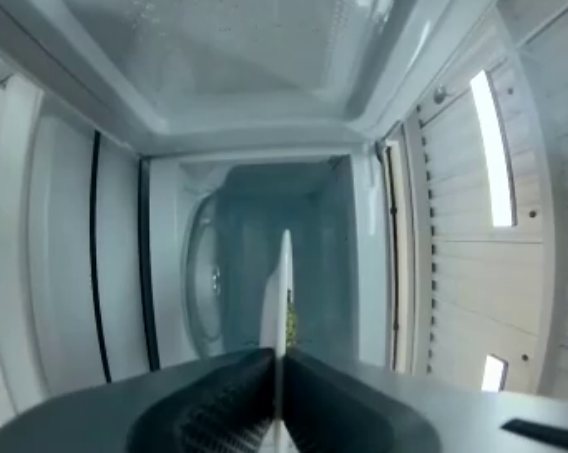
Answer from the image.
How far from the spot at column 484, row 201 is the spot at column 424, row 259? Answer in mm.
1053
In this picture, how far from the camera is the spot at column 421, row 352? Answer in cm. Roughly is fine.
269
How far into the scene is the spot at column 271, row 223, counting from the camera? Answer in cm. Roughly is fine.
46
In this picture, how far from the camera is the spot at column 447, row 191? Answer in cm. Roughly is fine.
240
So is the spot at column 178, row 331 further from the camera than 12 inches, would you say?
No
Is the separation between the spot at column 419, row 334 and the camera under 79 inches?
No
